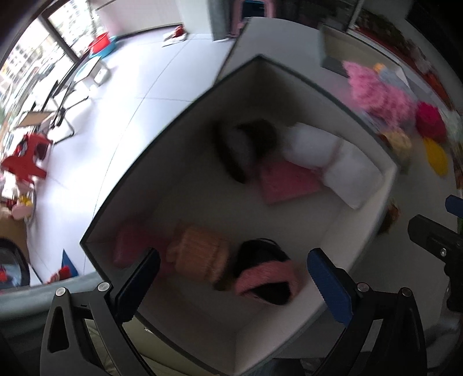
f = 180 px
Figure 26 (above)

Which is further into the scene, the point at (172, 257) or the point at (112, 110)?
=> the point at (112, 110)
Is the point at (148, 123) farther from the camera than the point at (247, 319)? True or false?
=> true
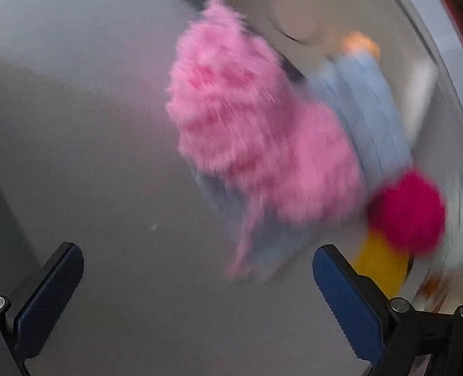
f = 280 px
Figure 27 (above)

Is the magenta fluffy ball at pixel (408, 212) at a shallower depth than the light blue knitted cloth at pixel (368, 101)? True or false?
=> false
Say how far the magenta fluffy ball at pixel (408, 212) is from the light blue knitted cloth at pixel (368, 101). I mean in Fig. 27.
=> 11.7 cm
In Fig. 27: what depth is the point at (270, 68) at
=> 14.0 cm
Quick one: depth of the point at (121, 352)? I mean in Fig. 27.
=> 19.8 cm
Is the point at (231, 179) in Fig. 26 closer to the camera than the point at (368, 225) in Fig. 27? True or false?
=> true
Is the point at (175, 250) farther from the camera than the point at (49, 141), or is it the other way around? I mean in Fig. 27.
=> the point at (175, 250)
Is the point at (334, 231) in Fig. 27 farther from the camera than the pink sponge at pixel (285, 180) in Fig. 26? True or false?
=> true
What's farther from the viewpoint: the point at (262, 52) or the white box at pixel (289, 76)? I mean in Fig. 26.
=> the point at (262, 52)
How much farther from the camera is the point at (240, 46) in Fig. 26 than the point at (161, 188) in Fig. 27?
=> 9.4 cm
